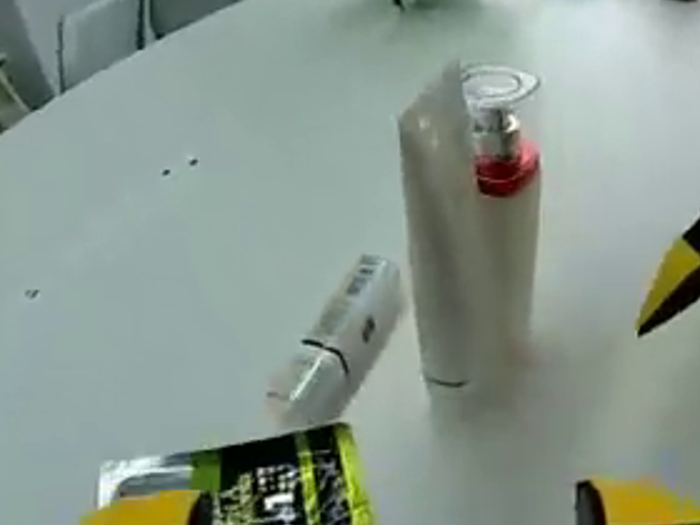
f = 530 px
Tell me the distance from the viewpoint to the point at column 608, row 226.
379 millimeters

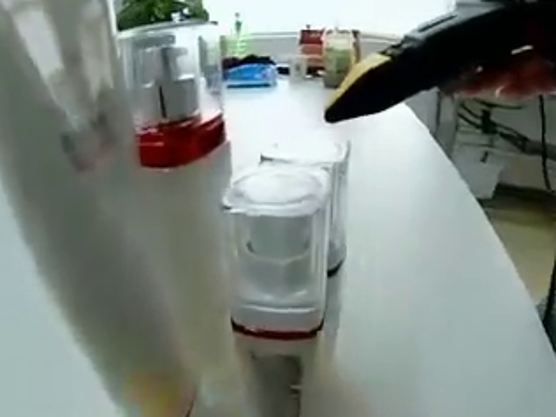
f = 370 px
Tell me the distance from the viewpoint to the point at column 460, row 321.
212 millimeters

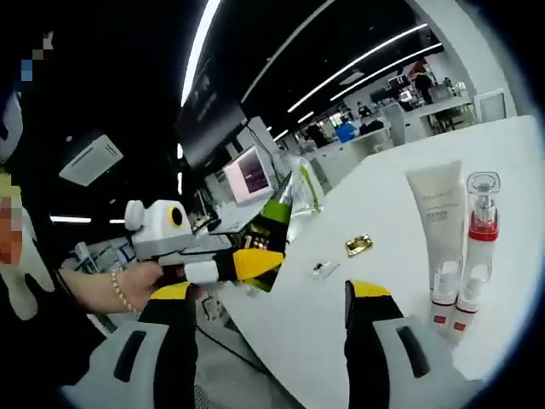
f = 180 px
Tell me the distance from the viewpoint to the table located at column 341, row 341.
192 millimeters

